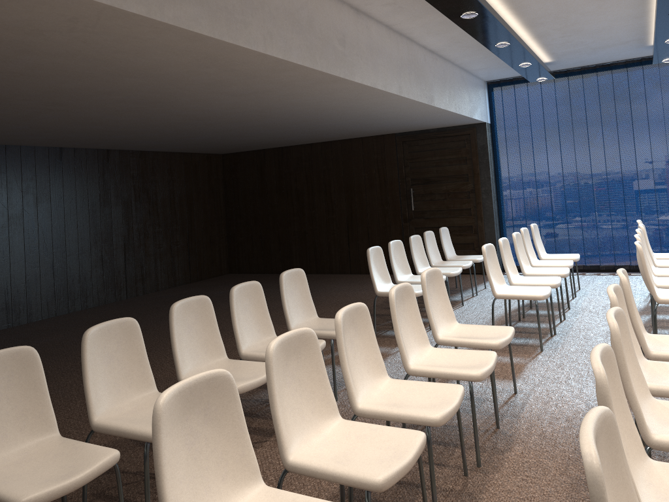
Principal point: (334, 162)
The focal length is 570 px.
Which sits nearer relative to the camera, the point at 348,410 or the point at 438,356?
the point at 438,356

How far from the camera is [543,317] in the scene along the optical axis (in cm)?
614

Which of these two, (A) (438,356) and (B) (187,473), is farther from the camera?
(A) (438,356)

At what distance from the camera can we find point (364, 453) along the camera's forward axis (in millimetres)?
2250

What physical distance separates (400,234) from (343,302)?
8.25ft

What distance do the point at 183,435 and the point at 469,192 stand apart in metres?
8.06

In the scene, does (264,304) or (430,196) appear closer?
(264,304)

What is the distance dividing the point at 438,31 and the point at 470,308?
3.26 meters

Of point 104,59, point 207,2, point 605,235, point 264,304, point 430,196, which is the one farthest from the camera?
point 430,196

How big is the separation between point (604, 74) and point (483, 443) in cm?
694

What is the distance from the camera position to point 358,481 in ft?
6.67

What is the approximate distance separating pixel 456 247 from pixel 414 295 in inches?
242

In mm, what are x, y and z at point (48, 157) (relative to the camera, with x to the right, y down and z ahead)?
(-4191, -78, 8395)

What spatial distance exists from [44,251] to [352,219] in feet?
16.4

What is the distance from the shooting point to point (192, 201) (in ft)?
35.9

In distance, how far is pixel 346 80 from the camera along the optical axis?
16.5 ft

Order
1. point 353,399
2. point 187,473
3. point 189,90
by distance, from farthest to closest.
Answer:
point 189,90, point 353,399, point 187,473

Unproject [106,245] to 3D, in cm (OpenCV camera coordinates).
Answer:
(-364, 132, 914)

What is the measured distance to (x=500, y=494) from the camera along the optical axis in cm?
272

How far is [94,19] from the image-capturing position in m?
2.95

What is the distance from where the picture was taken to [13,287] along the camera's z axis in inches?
305

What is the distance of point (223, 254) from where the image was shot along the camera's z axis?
38.1 ft

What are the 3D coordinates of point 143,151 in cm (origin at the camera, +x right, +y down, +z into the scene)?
(-333, -20, 999)
